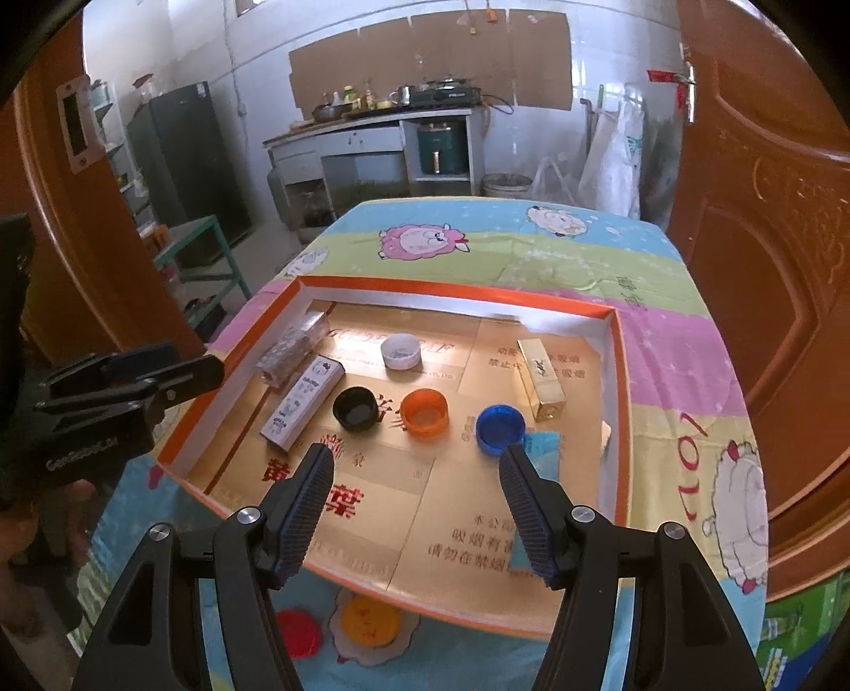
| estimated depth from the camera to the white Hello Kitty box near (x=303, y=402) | 0.222 m |
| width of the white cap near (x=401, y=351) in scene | 0.030 m |
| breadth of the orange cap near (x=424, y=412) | 0.031 m |
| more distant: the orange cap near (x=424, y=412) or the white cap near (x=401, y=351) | the white cap |
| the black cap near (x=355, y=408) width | 0.030 m |
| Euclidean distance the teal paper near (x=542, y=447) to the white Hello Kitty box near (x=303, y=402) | 0.161 m |
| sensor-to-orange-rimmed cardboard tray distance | 0.191 m |
